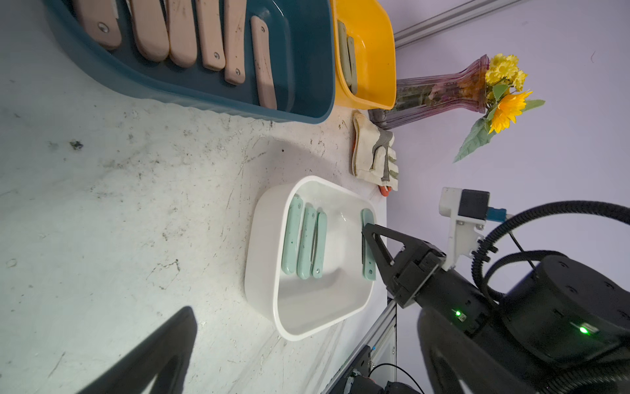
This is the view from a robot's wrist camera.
**Is the gap between the fingertips and the knife near (x=367, y=215) smaller than 40 centimetres? Return JSON.**
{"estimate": true}

